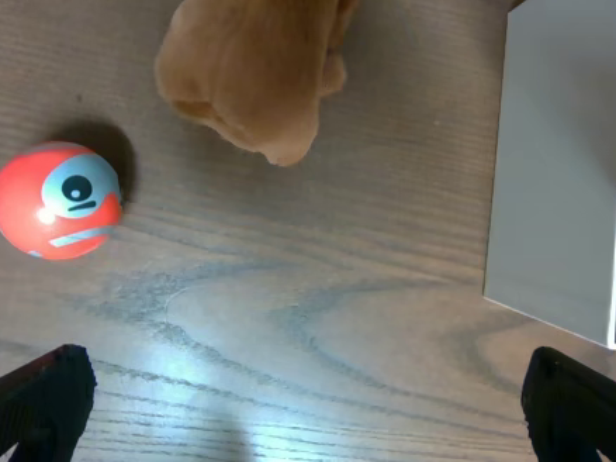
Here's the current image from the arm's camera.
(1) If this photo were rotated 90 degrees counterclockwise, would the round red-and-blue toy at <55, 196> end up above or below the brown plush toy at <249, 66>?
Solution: below
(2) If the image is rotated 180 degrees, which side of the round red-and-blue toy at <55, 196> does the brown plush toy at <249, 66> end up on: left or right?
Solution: left
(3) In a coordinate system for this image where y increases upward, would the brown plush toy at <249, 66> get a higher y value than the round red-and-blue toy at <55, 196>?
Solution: yes
